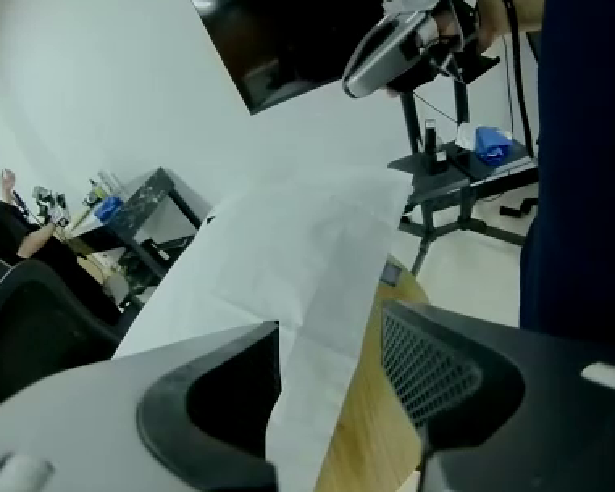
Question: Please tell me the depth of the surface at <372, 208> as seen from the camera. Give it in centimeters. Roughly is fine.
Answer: That's 38 cm.

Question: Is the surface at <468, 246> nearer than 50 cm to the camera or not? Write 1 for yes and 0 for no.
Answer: 0

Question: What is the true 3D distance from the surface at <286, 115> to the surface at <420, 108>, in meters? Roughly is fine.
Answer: Straight line: 0.63 m.

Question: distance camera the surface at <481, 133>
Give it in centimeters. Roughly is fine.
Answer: Around 65 cm.

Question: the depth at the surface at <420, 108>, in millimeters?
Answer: 921 mm from the camera.

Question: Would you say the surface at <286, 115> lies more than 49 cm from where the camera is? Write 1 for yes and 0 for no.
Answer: 1

